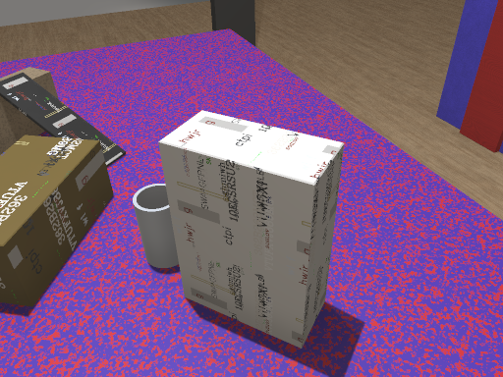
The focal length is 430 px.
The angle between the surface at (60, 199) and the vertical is 0 degrees.
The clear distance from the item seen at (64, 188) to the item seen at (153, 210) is 6.8 cm.
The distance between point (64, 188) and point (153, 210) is 9.5 cm.
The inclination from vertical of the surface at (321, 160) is 90 degrees.
